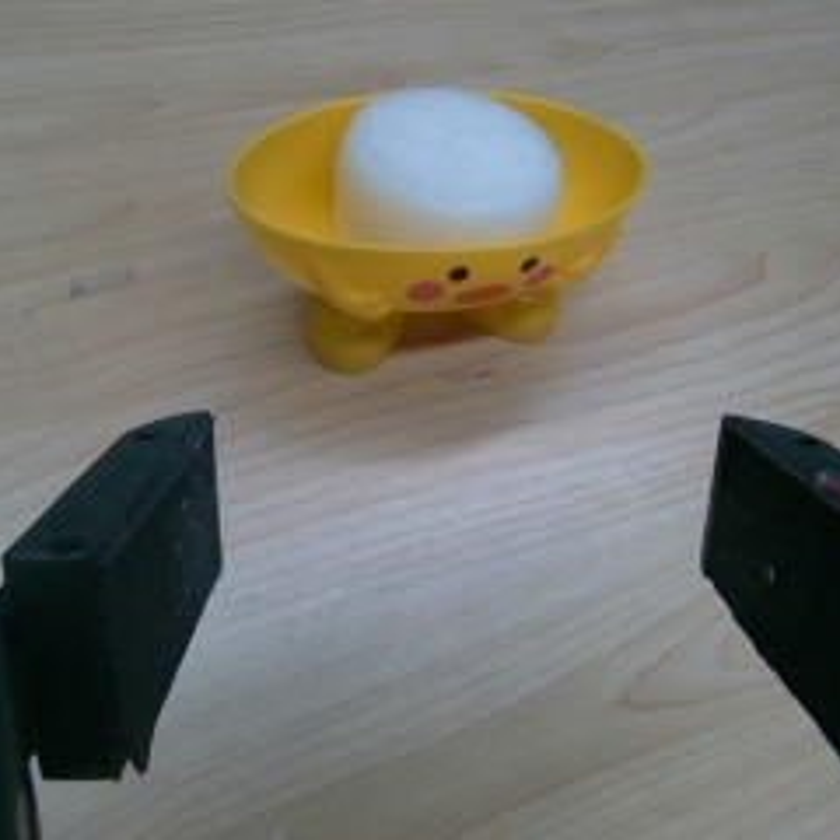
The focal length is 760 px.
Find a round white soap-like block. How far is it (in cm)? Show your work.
Location: (446, 166)
Endpoints: (337, 166), (558, 166)
Size in pixels = 558 - 337 = 221 px
True size ~ 6.3 cm
Depth = focal length * true size / size in pixels = 760 * 6.3 / 221 = 21.7 cm
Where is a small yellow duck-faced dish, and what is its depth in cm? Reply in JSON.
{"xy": [372, 285], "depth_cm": 20.6}
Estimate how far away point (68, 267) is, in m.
0.256
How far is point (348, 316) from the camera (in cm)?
23.2
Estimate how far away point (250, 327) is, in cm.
25.0
